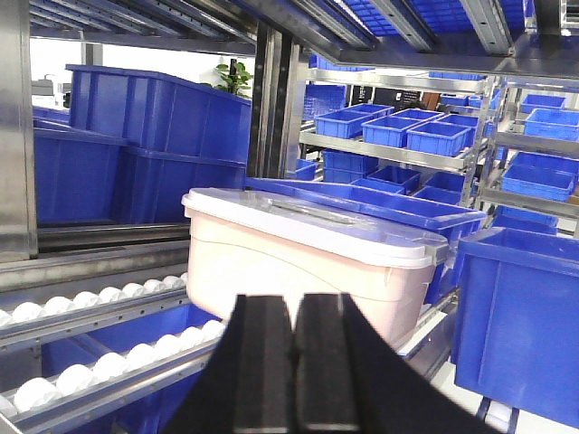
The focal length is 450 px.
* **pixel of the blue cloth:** Not in view.
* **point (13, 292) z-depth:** 538 mm.
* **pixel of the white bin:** (317, 262)
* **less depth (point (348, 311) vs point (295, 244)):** Point (348, 311).
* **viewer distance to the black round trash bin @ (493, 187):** Not in the image.
